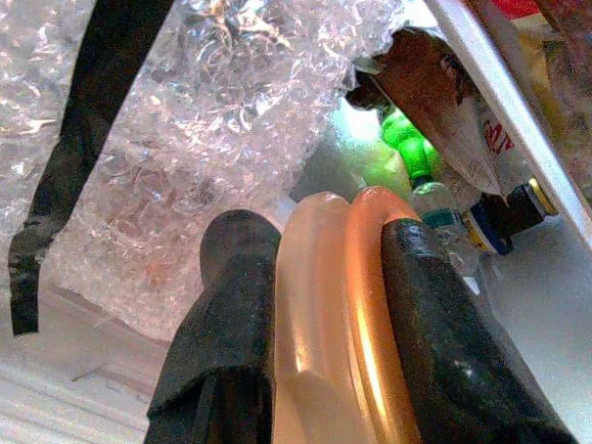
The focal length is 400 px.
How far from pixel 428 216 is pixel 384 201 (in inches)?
13.62

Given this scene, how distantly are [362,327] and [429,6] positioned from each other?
0.422 ft

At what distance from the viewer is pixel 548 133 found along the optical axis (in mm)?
176

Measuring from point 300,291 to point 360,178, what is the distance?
47.3cm

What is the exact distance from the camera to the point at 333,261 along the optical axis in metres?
0.080

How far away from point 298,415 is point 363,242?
1.41 inches

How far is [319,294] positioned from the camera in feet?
0.245

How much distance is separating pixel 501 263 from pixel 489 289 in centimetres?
4.2

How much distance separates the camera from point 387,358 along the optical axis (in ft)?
0.219

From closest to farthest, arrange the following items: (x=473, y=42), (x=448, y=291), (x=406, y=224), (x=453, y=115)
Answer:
(x=448, y=291) < (x=406, y=224) < (x=473, y=42) < (x=453, y=115)

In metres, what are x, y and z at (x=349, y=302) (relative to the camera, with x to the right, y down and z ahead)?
(0.010, 0.015, 0.073)

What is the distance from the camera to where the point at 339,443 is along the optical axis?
0.067m

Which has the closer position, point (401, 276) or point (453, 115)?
point (401, 276)

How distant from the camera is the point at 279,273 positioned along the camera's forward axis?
3.17 inches

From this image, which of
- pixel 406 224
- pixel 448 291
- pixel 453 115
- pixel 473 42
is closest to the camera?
pixel 448 291

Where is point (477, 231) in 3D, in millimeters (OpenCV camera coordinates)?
(235, 12, 506)

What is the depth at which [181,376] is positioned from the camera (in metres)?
0.057

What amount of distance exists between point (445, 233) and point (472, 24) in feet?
0.952

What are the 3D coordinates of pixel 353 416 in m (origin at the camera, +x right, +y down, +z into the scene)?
(0.010, 0.032, 0.064)

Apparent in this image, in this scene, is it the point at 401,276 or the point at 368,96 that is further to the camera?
the point at 368,96

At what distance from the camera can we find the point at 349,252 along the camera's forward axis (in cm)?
8.0

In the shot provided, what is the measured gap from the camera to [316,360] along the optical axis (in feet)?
0.223

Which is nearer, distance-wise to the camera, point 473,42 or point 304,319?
point 304,319
